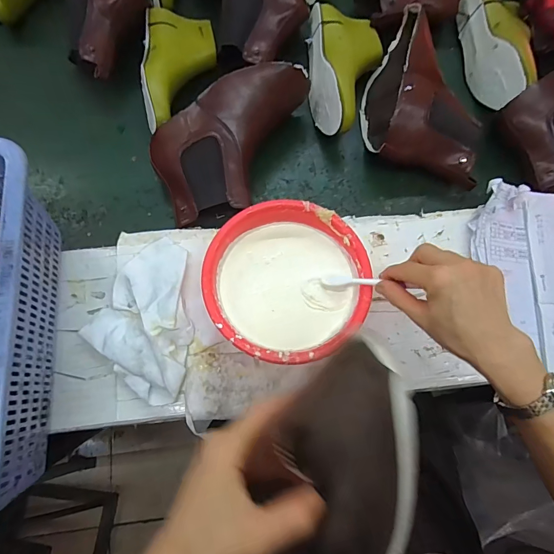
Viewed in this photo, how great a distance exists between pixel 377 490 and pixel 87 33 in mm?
716

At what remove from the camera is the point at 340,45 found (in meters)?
0.585

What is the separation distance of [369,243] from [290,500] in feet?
1.170

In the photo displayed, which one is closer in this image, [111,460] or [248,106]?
[248,106]

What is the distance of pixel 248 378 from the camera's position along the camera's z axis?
1.457ft

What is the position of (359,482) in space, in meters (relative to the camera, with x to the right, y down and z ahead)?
(0.063, 0.158, 0.271)

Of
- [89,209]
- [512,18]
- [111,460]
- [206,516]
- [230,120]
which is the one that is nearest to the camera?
[206,516]

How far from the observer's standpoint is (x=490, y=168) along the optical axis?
0.593m

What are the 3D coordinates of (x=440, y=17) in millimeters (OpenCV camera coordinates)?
(285, -452, 660)

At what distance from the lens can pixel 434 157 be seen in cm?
55.0

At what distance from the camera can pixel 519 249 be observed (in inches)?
20.15

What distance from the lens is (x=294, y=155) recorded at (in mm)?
597

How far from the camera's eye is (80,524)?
3.336ft

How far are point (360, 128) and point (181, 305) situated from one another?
0.415 m

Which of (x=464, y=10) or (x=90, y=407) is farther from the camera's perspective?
(x=464, y=10)

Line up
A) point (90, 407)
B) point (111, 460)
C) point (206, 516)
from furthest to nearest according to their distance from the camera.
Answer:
point (111, 460) > point (90, 407) > point (206, 516)

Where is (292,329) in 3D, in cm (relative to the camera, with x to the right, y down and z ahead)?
(1.9, 6.4, 42.9)

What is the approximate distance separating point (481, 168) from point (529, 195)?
0.093m

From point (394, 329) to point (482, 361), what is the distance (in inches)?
6.13

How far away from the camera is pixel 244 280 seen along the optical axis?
44.2 cm

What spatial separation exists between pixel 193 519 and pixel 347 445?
0.414ft

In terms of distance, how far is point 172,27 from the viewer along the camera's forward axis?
626 millimetres

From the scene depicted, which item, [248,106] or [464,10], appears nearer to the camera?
[248,106]
